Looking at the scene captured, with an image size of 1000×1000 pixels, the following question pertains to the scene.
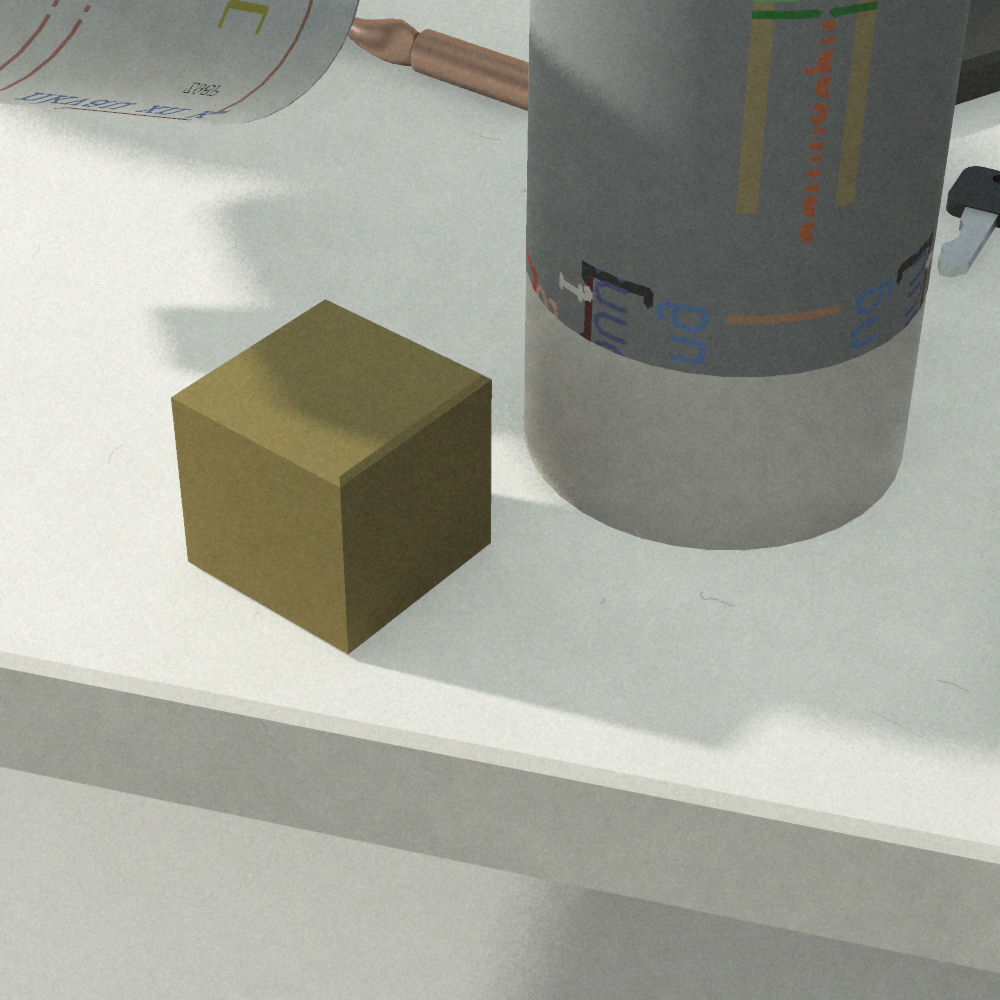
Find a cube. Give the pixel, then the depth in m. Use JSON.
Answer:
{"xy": [335, 472], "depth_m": 0.380}

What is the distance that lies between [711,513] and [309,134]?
17.7cm

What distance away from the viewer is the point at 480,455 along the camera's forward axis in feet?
1.347

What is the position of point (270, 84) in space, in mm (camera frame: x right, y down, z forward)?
(-46, -83, 456)

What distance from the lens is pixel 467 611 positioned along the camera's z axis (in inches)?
16.27

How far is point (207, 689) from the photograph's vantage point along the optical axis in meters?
0.397

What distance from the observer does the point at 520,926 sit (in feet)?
4.883

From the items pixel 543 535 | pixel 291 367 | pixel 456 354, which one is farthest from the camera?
pixel 456 354

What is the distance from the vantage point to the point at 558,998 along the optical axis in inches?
56.79

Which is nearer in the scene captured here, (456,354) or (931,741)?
(931,741)

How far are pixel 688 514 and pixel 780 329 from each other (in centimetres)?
4.4

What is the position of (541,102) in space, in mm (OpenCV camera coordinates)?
(7, -69, 397)

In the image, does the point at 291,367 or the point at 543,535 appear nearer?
the point at 291,367

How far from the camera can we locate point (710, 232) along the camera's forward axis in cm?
38.4

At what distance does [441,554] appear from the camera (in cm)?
41.4

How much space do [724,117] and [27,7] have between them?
0.116m

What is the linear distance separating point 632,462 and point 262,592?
0.236 feet

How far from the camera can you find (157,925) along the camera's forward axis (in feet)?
4.879
